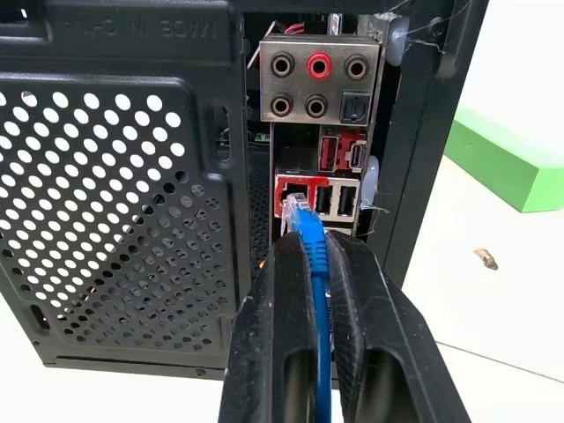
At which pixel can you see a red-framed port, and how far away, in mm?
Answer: (296, 191), 126 millimeters
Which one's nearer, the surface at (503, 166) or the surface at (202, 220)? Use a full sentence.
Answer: In the depth comparison of the surface at (503, 166) and the surface at (202, 220), the closer one is the surface at (202, 220).
